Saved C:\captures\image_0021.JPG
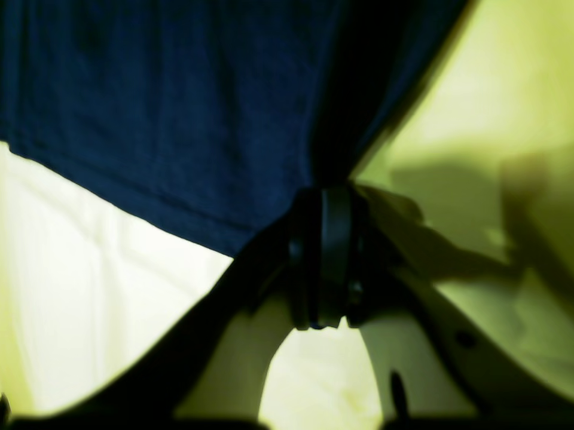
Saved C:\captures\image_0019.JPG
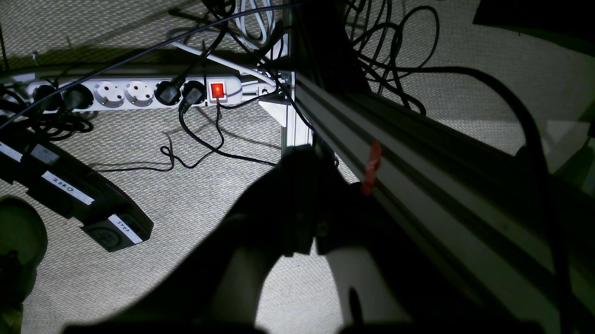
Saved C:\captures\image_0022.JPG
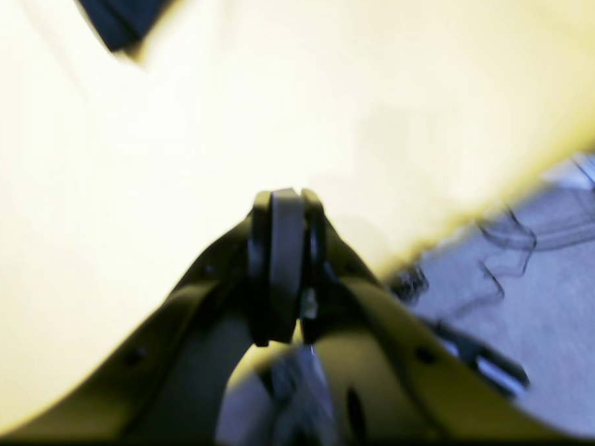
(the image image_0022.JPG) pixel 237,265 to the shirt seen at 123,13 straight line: 0.19 m.
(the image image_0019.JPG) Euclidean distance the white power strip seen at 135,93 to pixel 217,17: 0.20 m.
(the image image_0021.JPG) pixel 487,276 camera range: 0.10 m.
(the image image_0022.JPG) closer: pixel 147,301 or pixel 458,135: Pixel 458,135.
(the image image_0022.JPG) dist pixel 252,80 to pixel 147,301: 0.15 m.
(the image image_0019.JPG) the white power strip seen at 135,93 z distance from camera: 0.43 m.
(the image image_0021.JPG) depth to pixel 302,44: 0.13 m.
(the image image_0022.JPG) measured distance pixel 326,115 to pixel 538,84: 0.09 m.
